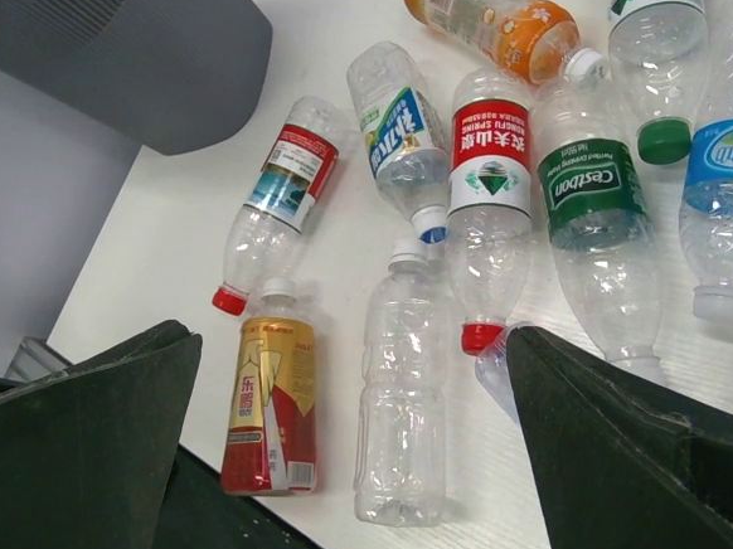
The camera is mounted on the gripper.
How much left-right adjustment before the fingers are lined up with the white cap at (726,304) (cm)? right: 21.2
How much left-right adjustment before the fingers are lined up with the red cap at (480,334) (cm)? right: 8.5
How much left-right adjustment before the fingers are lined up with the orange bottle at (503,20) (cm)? right: 11.7
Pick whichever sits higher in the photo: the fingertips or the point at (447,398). the fingertips
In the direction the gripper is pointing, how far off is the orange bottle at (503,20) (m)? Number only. 0.350
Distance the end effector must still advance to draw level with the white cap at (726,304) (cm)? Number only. 9.9
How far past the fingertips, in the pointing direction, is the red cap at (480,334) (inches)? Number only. 4.8
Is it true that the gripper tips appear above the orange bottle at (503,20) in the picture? no
